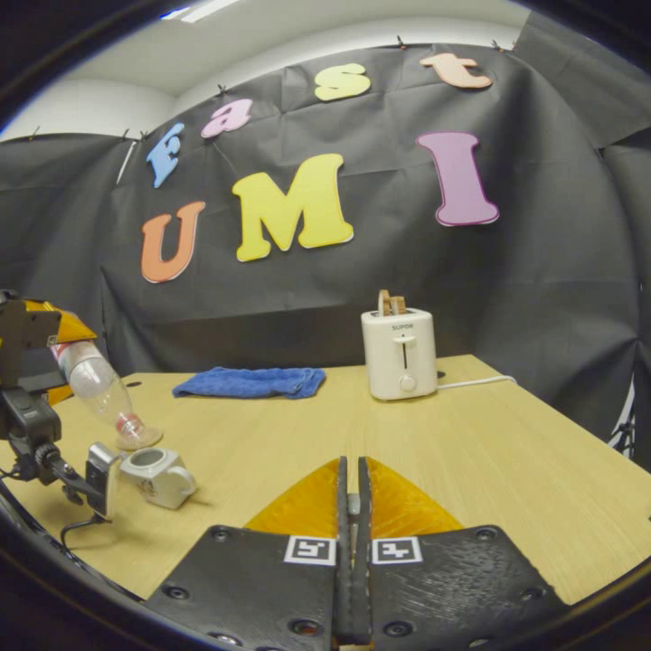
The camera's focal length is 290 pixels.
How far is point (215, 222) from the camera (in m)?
0.806
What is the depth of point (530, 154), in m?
0.527
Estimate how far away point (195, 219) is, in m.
0.821
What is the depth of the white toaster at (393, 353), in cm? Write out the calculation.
Actual span ≈ 12.3 cm
Edges: (365, 356), (434, 350)
Span in pixels = √((434 − 365)² + (356 − 350)²) = 69 px
Distance from the camera = focal length × actual span / span in pixels = 290 × 12.3 / 69 = 51.7 cm
